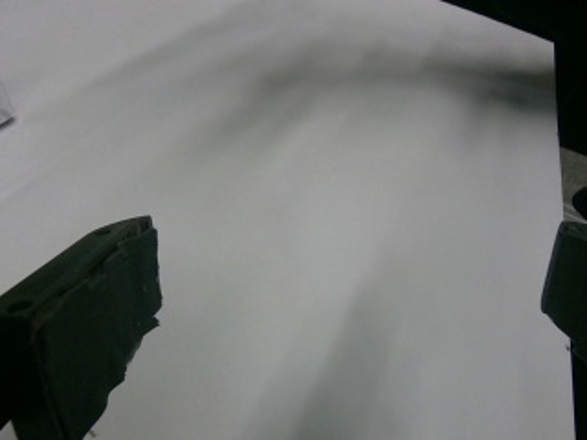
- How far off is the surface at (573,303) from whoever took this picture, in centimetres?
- 7.9 centimeters.
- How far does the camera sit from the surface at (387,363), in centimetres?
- 16.4 centimeters.
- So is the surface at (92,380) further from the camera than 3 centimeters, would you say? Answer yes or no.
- Yes.
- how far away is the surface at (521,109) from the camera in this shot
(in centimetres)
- 32.5 centimeters.
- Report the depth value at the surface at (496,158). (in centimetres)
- 27.2 centimeters.
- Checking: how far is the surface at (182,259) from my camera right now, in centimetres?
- 18.4 centimeters.
